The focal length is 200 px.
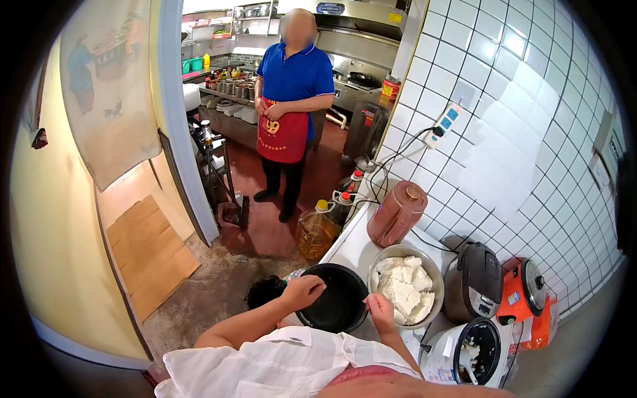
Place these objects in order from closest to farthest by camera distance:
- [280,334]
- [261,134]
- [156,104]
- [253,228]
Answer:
[280,334] → [156,104] → [261,134] → [253,228]

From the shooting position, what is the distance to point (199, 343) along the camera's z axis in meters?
0.280

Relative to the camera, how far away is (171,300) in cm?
111.4

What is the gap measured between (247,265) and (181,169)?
82.0 cm

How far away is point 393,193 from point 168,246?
6.100 ft

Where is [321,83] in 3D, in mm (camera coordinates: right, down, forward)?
(8, -668, 996)

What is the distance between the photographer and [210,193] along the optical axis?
1.426 meters

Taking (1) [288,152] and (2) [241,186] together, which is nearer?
(1) [288,152]

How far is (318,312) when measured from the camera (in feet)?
1.786

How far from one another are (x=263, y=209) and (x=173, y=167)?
93.0 centimetres

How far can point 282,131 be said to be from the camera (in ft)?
3.916

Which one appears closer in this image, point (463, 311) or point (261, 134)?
point (463, 311)

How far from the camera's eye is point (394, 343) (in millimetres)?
390

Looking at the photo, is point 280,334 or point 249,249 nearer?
point 280,334

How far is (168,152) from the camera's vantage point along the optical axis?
2.840 ft

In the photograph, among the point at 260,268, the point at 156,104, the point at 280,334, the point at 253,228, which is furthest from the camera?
the point at 253,228

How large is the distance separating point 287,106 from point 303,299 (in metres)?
0.974

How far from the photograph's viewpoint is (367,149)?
202.8 centimetres

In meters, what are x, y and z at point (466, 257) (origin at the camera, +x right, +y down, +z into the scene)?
(0.524, 0.197, 0.574)

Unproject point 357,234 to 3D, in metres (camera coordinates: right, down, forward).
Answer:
(0.141, 0.120, 0.762)

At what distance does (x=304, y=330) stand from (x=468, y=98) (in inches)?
31.01

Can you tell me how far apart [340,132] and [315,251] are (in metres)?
1.822

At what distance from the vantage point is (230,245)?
1.446 metres
